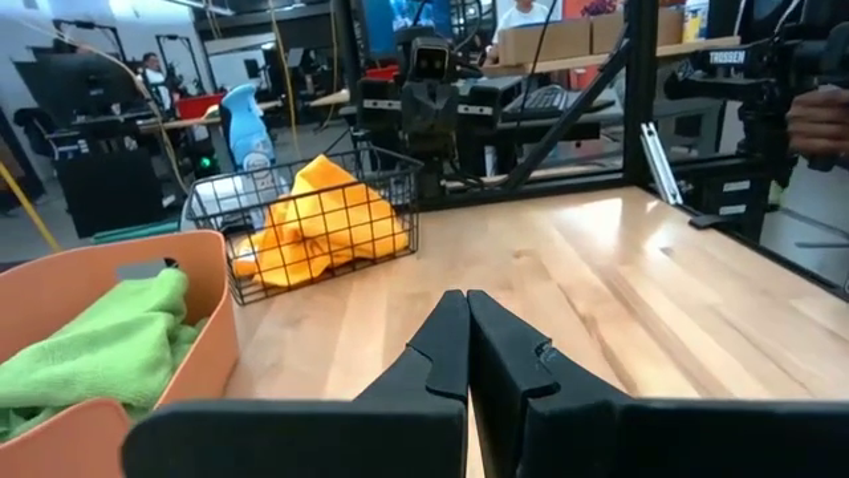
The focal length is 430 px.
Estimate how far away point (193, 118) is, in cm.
432.8
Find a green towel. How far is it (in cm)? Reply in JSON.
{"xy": [113, 356], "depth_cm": 29.4}
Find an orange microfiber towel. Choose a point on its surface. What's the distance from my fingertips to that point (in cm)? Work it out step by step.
Where the fingertips would meet: at (467, 318), depth ≈ 11.0 cm
Orange microfiber towel: at (332, 227), depth ≈ 56.1 cm
Forward = object depth − fingertip depth = 56.1 − 11.0 = 45.1 cm
Right of the fingertips ≈ -13.5 cm
Down from the fingertips ≈ -3.9 cm
Total distance = √(forward² + right² + down²) = √(45.1² + (-13.5)² + (-3.9)²) = 47.2 cm
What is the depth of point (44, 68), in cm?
350.5
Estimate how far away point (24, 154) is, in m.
4.537
